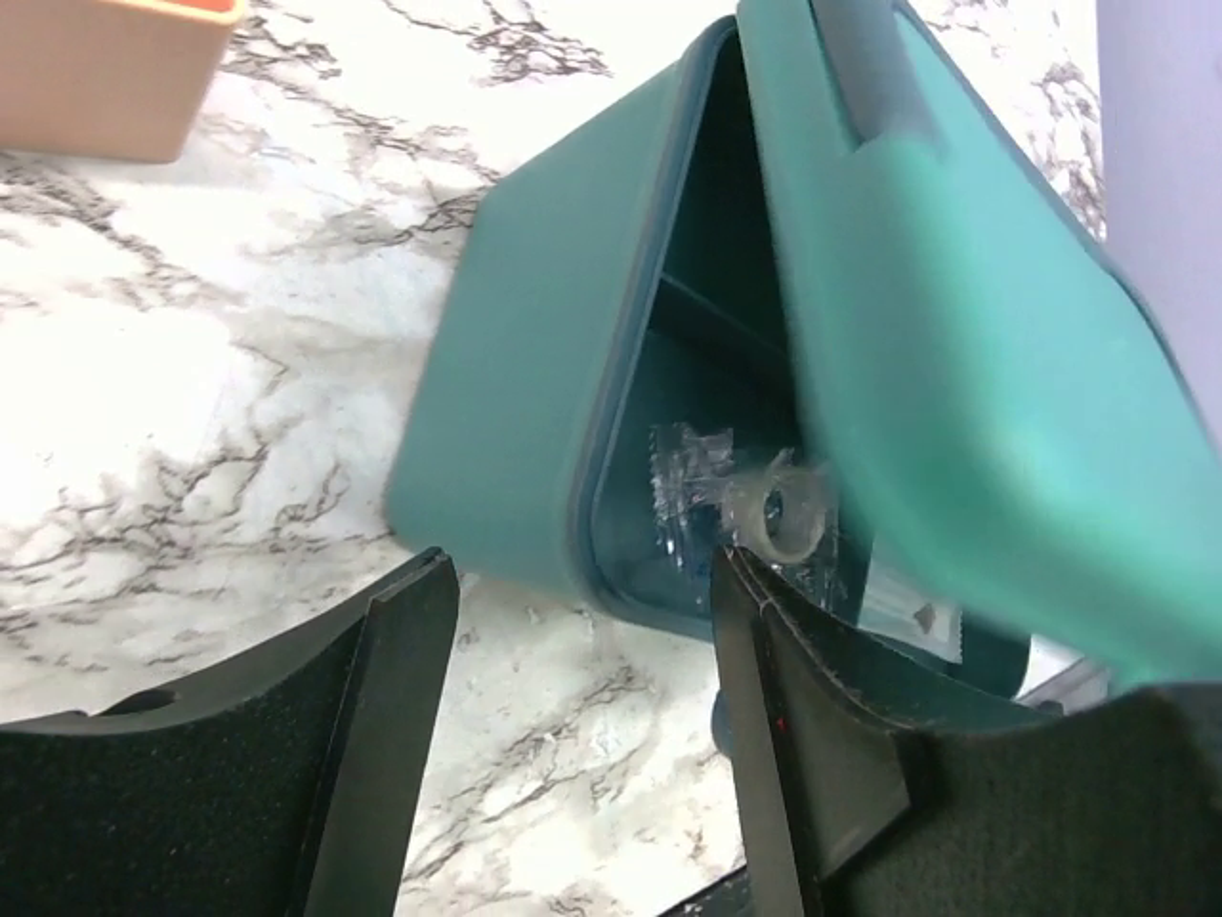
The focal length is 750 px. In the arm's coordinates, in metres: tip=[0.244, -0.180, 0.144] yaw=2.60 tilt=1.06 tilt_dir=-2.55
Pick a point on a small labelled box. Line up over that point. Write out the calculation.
Small labelled box: at (104, 77)
Going straight down, the gripper lands at: (553, 558)
Gap right in the image ≈ -0.078 m
Gap up in the image ≈ 0.108 m
Image right, in the arm's axes = (cos(yaw), sin(yaw)) = (cos(2.60), sin(2.60)) = (-0.857, 0.516)
Image up, in the arm's axes = (-sin(yaw), cos(yaw)) = (-0.516, -0.857)
Move = gap right × image right + gap up × image up = -0.078 × (-0.857, 0.516) + 0.108 × (-0.516, -0.857) = (0.011, -0.133) m
Goal = tip + move = (0.244, -0.180) + (0.011, -0.133) = (0.255, -0.313) m
Length of the move = √(0.011² + (-0.133)²) = 0.133 m
Lined up to begin with (within 0.02 m)? 0.133 ≥ 0.02, so no
